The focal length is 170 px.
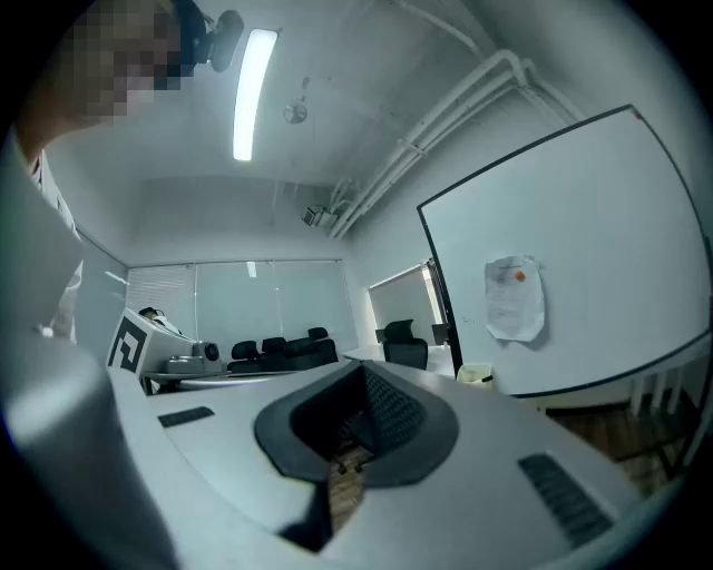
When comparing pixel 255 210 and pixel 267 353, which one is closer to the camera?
pixel 267 353

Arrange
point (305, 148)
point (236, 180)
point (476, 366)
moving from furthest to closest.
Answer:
1. point (236, 180)
2. point (305, 148)
3. point (476, 366)

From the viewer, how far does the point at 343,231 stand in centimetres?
272.1

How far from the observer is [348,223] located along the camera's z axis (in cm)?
252.7

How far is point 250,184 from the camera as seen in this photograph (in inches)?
89.30

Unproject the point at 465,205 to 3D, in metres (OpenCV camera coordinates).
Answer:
(0.419, -0.306, 0.573)

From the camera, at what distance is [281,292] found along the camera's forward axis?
2.298 metres

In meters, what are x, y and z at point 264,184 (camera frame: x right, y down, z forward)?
(-1.609, -1.655, 2.387)

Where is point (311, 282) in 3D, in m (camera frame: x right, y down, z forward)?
(-0.752, 0.003, 2.549)

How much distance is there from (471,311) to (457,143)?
1.763m

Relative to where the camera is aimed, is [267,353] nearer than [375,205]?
Yes

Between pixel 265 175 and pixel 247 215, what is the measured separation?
67.0cm

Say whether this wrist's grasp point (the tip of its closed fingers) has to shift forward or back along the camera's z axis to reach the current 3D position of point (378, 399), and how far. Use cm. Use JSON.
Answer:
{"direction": "back", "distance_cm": 2.1}

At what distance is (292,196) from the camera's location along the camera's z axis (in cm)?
262.2

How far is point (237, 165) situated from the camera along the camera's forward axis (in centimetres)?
177.9

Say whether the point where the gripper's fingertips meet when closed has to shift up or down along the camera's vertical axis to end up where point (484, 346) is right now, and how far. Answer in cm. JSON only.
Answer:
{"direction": "down", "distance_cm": 19.4}

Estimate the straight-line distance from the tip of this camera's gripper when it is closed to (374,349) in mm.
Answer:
2576

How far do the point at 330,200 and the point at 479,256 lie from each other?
2.669m

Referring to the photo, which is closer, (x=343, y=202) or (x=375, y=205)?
(x=343, y=202)

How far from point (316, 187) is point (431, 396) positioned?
3.303 m

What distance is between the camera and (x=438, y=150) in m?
1.457

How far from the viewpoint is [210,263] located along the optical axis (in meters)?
1.859

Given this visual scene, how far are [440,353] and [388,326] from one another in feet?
2.128

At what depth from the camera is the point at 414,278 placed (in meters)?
2.159

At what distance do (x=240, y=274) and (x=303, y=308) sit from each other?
40.87 inches

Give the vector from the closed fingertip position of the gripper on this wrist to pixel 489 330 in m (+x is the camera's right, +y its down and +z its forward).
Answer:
(0.482, 0.123, 0.408)

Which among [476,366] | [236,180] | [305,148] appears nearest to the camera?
[476,366]
